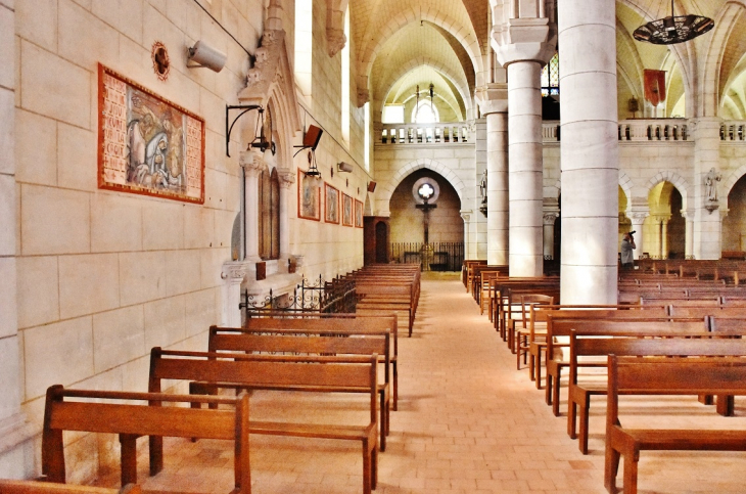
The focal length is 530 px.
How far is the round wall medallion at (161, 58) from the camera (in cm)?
446.5
